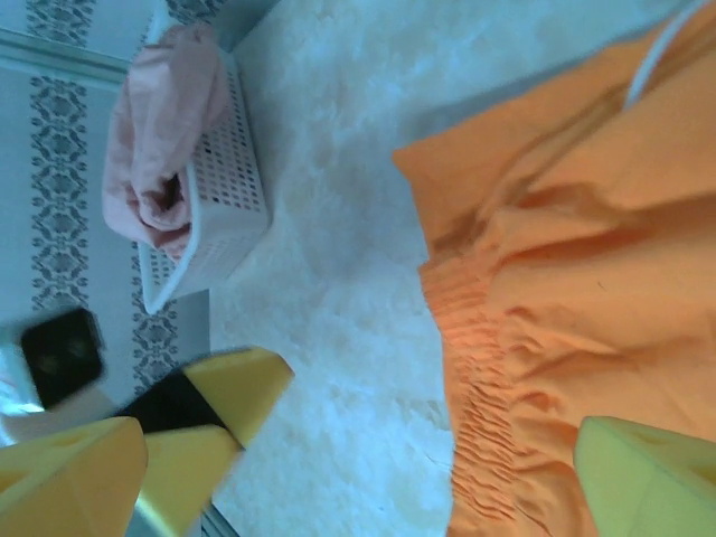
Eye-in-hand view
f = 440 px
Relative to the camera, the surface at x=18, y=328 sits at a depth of 19.6 centimetres.
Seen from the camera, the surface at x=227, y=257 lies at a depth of 55.7 centimetres.
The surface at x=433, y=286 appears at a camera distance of 25.4 centimetres.
